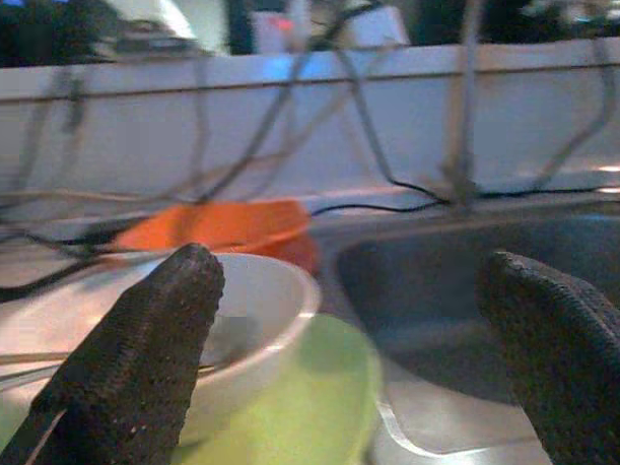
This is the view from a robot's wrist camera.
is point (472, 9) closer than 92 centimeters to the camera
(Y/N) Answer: Y.
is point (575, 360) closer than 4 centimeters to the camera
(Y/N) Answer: N.
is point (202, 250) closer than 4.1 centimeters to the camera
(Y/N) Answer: N.
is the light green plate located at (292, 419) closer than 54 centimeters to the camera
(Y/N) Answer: Y.
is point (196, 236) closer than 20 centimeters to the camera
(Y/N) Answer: N.
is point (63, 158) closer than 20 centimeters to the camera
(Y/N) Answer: N.
